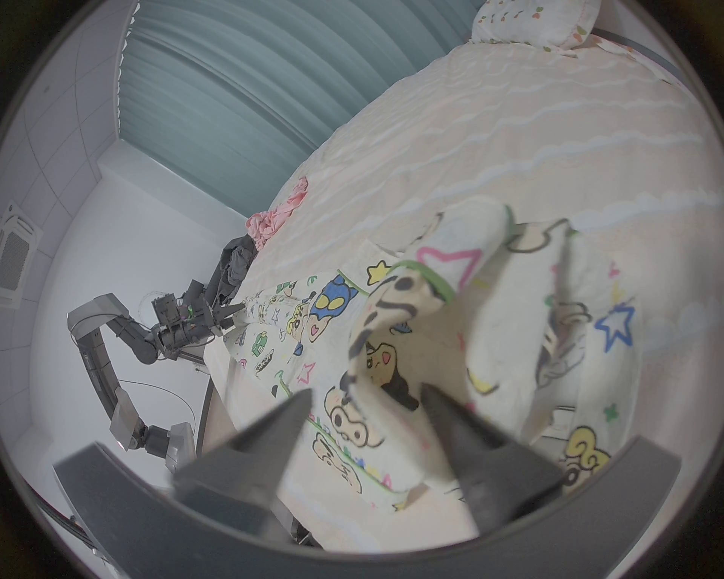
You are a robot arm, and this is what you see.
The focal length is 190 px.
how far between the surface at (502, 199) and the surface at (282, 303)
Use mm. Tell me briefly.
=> The surface at (502, 199) and the surface at (282, 303) are 261 millimeters apart.
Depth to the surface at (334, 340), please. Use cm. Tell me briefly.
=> The surface at (334, 340) appears at a camera distance of 14 centimeters.
